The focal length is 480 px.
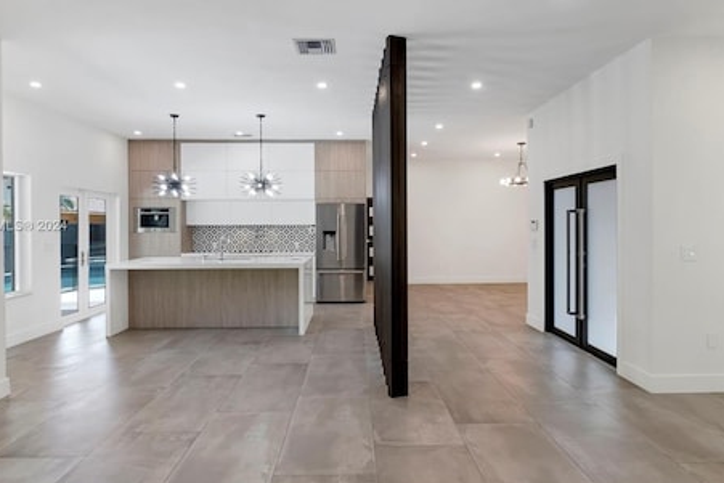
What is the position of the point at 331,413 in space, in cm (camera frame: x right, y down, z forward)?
(-23, 130, 368)

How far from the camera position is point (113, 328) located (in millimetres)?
6387

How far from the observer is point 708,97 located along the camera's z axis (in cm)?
404

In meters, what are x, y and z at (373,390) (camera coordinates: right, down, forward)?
(0.10, 1.29, 4.17)

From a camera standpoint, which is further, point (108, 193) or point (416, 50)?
point (108, 193)

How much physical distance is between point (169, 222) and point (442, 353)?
5827mm

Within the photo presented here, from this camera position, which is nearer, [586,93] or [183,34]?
[183,34]

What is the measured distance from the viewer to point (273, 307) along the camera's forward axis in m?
6.82

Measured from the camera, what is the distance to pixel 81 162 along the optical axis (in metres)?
7.33

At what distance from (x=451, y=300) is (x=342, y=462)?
21.2 ft

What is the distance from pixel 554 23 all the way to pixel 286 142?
5.94m

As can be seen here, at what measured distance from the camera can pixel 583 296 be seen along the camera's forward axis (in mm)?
5530

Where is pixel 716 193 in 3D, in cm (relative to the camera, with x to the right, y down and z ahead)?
(309, -42, 406)

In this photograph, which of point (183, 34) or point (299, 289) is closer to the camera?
point (183, 34)

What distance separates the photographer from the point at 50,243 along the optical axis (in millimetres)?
6616

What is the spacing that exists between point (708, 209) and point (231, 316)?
5.75 metres

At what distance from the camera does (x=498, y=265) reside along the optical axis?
38.1 ft

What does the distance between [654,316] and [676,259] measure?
1.77 ft

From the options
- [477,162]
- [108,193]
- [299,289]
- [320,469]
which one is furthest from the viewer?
[477,162]

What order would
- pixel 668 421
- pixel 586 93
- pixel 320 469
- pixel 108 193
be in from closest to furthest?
pixel 320 469, pixel 668 421, pixel 586 93, pixel 108 193

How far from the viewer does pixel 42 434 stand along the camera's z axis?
340 centimetres

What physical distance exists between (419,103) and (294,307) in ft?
10.8

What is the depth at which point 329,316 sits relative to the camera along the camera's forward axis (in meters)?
7.67
